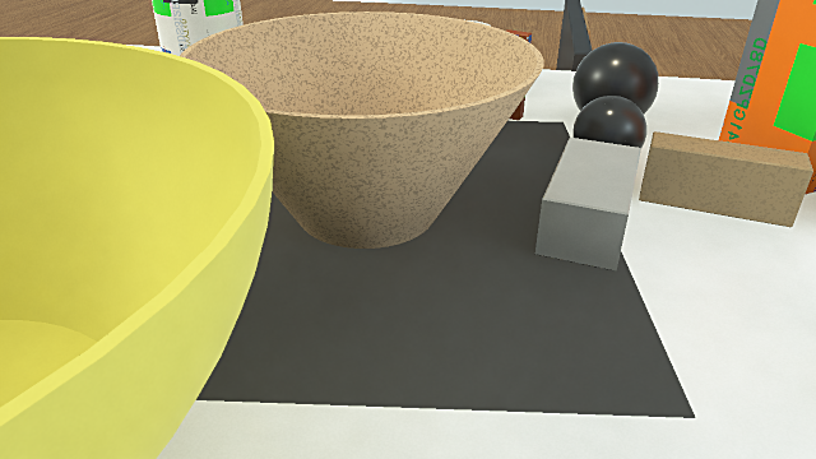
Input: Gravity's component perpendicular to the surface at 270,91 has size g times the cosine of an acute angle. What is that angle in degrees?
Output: 61
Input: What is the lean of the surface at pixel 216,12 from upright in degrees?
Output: 0
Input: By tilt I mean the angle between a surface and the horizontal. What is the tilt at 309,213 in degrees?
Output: 61
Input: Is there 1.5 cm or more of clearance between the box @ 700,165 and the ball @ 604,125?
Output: no
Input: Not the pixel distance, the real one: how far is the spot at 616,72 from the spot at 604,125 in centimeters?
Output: 6.6
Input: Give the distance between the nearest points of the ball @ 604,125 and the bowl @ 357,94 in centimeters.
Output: 7.3
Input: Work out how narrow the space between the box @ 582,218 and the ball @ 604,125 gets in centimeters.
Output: 2.0
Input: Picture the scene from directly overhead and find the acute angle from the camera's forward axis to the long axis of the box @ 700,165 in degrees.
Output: 68
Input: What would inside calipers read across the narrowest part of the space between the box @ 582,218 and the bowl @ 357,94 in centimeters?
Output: 3.4
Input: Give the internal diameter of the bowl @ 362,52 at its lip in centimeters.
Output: 16.2
